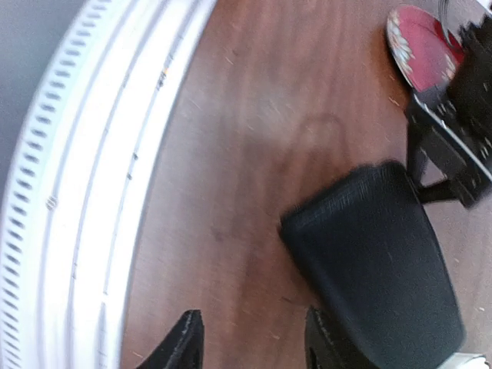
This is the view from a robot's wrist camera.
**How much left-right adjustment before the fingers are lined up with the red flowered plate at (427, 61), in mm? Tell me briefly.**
It comes to 205 mm to the right.

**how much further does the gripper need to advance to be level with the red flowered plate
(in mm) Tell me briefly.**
About 207 mm along the axis.

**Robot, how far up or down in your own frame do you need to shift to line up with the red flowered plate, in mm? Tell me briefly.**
The red flowered plate is 123 mm up.

